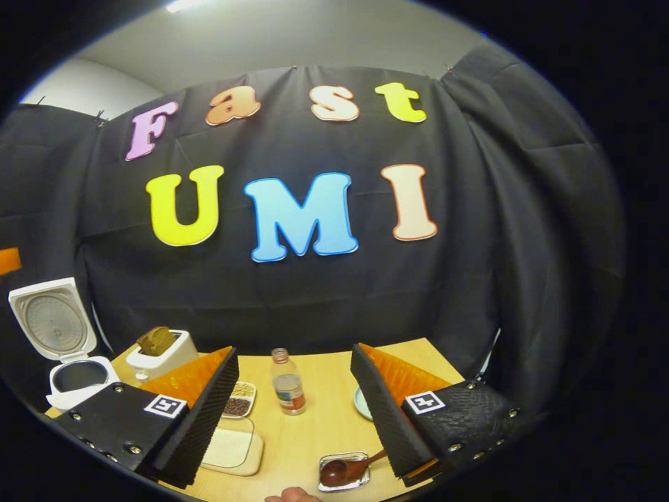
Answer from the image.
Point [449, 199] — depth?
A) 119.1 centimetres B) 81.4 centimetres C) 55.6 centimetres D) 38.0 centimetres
B)
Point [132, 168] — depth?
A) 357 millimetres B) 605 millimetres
B)
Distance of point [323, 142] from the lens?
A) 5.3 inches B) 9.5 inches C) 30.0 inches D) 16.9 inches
C)
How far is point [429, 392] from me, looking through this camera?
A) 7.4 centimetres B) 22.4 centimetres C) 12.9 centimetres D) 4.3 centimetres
A)
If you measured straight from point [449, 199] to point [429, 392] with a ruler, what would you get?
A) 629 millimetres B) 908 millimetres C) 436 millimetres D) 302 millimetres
B)
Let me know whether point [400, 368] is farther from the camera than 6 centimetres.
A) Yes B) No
A)
